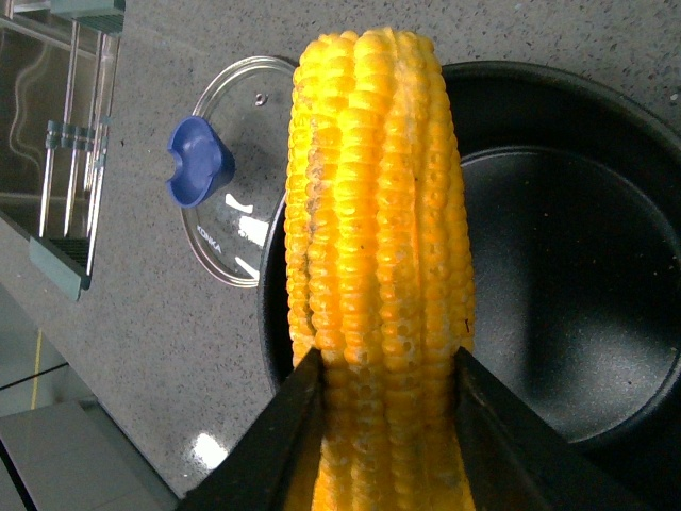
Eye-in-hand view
<question>How far does the lid at column 247, row 103 lie from the point of view of this shot? (Unit: cm) A rough figure will do. Don't use digits.</question>
<answer>thirty-three centimetres</answer>
<question>Lining up with the lid at column 247, row 103 — what's the left/right and up/down move for the gripper? (Unit: cm) A rough figure will do. Don't use digits.</question>
<answer>left: eight centimetres and up: one centimetre</answer>
